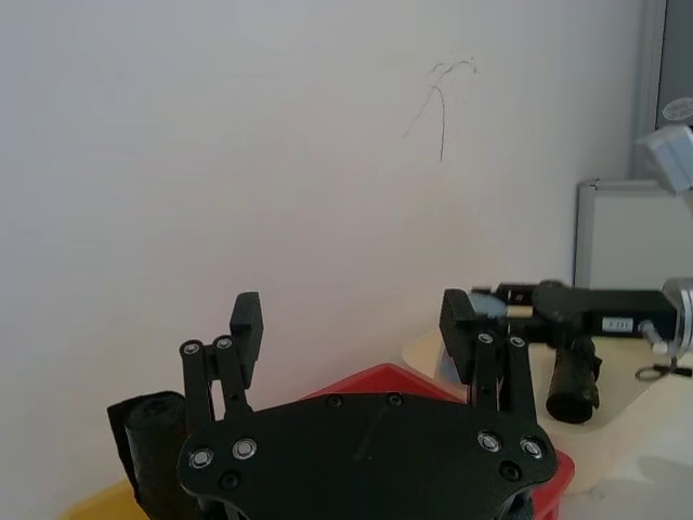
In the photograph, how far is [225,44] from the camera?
447 millimetres

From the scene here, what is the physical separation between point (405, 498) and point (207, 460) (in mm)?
46

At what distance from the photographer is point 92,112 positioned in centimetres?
38.6

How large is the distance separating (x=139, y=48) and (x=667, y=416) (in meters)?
0.696

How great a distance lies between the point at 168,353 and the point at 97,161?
0.205m

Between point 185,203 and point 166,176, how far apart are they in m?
0.033

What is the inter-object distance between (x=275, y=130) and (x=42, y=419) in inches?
14.83

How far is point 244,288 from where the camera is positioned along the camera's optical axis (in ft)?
1.627

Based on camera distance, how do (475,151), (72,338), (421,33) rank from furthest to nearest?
(475,151) > (421,33) > (72,338)

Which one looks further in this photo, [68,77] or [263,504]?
[68,77]

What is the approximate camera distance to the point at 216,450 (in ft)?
0.331

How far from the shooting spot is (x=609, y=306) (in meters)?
0.370

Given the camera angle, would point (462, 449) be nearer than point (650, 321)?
Yes

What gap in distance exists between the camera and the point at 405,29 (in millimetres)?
584

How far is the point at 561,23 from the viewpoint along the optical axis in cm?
79.7

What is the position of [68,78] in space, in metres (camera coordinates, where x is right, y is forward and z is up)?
(-0.245, 0.372, 0.164)

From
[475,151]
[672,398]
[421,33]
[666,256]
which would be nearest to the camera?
[672,398]

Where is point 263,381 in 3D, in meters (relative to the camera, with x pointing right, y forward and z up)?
(-0.103, 0.529, -0.145)

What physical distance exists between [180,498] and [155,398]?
0.246 ft

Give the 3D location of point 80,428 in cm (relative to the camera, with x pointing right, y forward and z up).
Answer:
(-26.4, 41.8, -16.2)

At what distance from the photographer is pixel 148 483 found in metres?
0.302

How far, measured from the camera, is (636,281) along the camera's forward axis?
0.869 m
